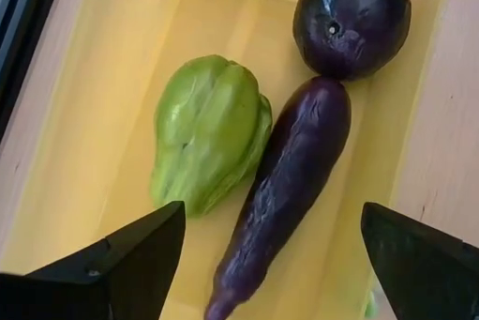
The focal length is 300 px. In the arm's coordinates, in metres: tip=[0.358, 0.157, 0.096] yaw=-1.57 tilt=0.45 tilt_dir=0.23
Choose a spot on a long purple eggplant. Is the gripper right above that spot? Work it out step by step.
Long purple eggplant: at (289, 190)
Where the gripper would land: (280, 204)
Gap right in the image ≈ 0.006 m
Gap up in the image ≈ 0.009 m
Image right, in the arm's axes = (cos(yaw), sin(yaw)) = (cos(-1.57), sin(-1.57)) = (0.001, -1.000)
Image up, in the arm's axes = (-sin(yaw), cos(yaw)) = (1.000, 0.001)
Move = gap right × image right + gap up × image up = 0.006 × (0.001, -1.000) + 0.009 × (1.000, 0.001) = (0.009, -0.006) m
New position = tip + move = (0.358, 0.157) + (0.009, -0.006) = (0.367, 0.151) m
Length of the move = √(0.009² + (-0.006)²) = 0.011 m
Lined up (within 0.02 m)? 0.011 < 0.02, so yes
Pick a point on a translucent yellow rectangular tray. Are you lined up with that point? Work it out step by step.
Translucent yellow rectangular tray: at (88, 129)
Where the gripper would land: (280, 204)
Gap right in the image ≈ -0.145 m
Gap up in the image ≈ 0.054 m
Image right, in the arm's axes = (cos(yaw), sin(yaw)) = (cos(-1.57), sin(-1.57)) = (0.001, -1.000)
Image up, in the arm's axes = (-sin(yaw), cos(yaw)) = (1.000, 0.001)
Move = gap right × image right + gap up × image up = -0.145 × (0.001, -1.000) + 0.054 × (1.000, 0.001) = (0.054, 0.145) m
New position = tip + move = (0.358, 0.157) + (0.054, 0.145) = (0.412, 0.302) m
Length of the move = √(0.054² + 0.145²) = 0.155 m
Lined up (within 0.02 m)? 0.155 ≥ 0.02, so no
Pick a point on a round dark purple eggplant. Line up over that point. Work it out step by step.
Round dark purple eggplant: at (351, 29)
Where the gripper would land: (280, 204)
Gap right in the image ≈ 0.041 m
Gap up in the image ≈ 0.096 m
Image right, in the arm's axes = (cos(yaw), sin(yaw)) = (cos(-1.57), sin(-1.57)) = (0.001, -1.000)
Image up, in the arm's axes = (-sin(yaw), cos(yaw)) = (1.000, 0.001)
Move = gap right × image right + gap up × image up = 0.041 × (0.001, -1.000) + 0.096 × (1.000, 0.001) = (0.096, -0.041) m
New position = tip + move = (0.358, 0.157) + (0.096, -0.041) = (0.454, 0.116) m
Length of the move = √(0.096² + (-0.041)²) = 0.104 m
Lined up already (within 0.02 m)? 0.104 ≥ 0.02, so no
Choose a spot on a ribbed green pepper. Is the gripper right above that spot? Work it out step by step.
Ribbed green pepper: at (210, 129)
Where the gripper would land: (280, 204)
Gap right in the image ≈ -0.036 m
Gap up in the image ≈ 0.041 m
Image right, in the arm's axes = (cos(yaw), sin(yaw)) = (cos(-1.57), sin(-1.57)) = (0.001, -1.000)
Image up, in the arm's axes = (-sin(yaw), cos(yaw)) = (1.000, 0.001)
Move = gap right × image right + gap up × image up = -0.036 × (0.001, -1.000) + 0.041 × (1.000, 0.001) = (0.041, 0.036) m
New position = tip + move = (0.358, 0.157) + (0.041, 0.036) = (0.399, 0.193) m
Length of the move = √(0.041² + 0.036²) = 0.055 m
Lined up (within 0.02 m)? 0.055 ≥ 0.02, so no
